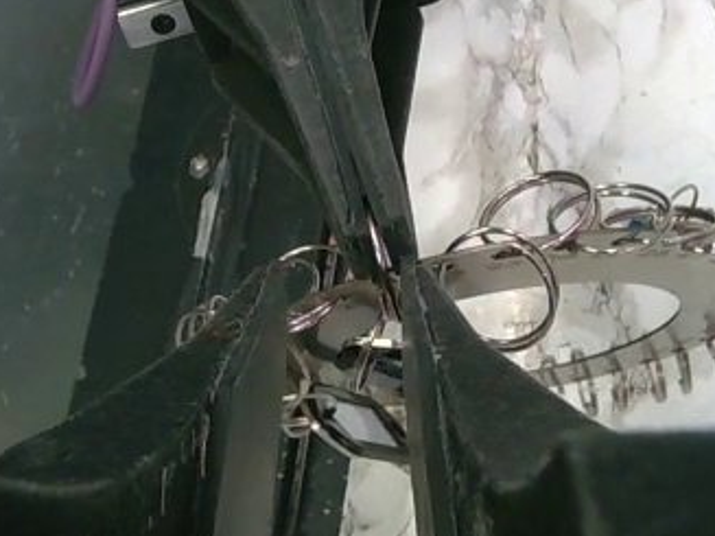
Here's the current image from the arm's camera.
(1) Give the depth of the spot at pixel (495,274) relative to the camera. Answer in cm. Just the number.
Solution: 16.5
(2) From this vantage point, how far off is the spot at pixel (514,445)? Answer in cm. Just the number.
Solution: 7.7
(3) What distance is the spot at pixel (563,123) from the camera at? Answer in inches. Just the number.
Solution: 14.7
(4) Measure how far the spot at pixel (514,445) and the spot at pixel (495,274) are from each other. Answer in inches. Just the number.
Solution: 3.6
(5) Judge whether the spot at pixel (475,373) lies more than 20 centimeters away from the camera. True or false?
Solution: false
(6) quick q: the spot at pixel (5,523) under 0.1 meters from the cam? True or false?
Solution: true
